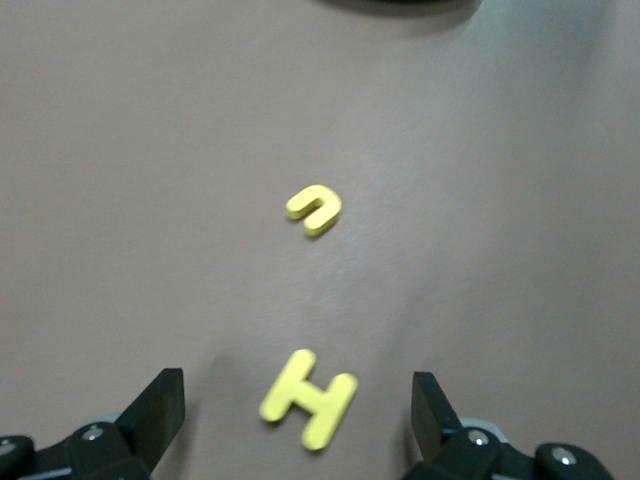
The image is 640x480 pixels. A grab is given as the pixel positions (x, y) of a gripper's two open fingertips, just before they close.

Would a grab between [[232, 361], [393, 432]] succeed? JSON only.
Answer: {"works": true}

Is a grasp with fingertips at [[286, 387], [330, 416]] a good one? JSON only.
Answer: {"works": false, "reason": "too_narrow"}

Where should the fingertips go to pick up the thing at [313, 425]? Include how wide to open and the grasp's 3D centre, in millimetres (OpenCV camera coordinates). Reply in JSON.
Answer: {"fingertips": [[258, 367], [364, 431]], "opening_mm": 53, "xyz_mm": [-6, 66, 166]}

